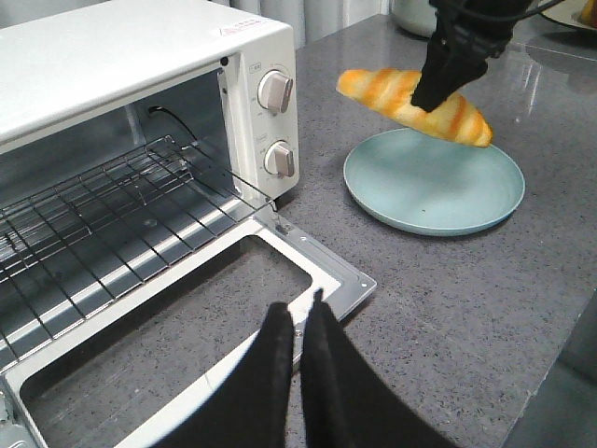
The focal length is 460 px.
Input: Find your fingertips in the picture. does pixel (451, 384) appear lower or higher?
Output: lower
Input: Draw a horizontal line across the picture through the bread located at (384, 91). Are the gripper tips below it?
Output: yes
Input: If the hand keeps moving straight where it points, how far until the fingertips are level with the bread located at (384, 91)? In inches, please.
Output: 13.8
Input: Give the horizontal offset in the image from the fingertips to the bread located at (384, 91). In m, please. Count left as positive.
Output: -0.087
